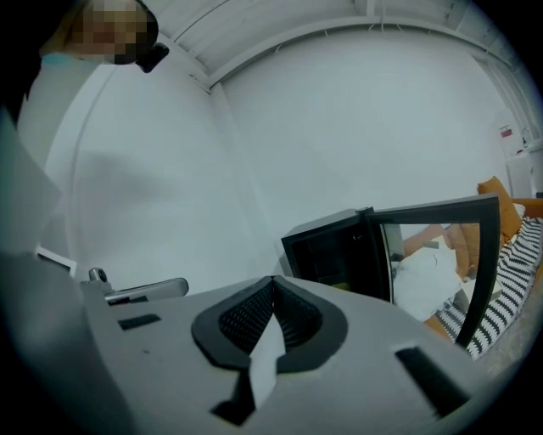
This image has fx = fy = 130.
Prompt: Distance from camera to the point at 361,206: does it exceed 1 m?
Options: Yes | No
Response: No

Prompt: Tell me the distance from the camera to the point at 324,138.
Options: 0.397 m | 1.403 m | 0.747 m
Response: 0.747 m

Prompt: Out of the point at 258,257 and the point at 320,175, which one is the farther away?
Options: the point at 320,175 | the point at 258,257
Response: the point at 258,257

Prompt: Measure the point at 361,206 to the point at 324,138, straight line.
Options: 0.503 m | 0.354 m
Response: 0.503 m

